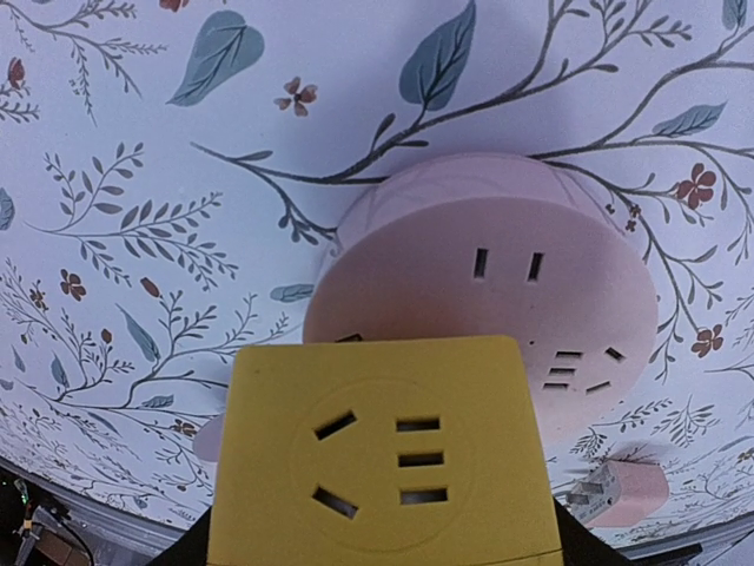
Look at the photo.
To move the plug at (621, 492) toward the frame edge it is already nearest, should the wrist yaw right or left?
left
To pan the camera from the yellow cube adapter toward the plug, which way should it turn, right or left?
right
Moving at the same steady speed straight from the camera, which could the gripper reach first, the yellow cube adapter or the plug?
the yellow cube adapter
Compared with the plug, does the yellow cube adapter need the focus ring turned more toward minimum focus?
yes
